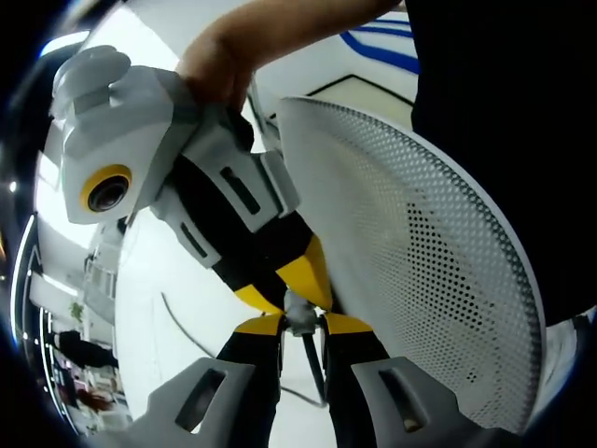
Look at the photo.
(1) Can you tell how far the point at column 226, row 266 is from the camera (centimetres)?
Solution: 11.1 cm from the camera.
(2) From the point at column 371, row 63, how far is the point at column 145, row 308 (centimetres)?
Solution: approx 247.0 cm
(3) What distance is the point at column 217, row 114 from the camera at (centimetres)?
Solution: Estimated at 7.5 cm.
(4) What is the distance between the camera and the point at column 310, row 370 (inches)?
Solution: I'd estimate 9.6 in.
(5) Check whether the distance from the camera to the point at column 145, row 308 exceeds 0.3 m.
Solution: Yes.
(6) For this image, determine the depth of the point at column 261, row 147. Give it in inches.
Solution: I'd estimate 21.8 in.
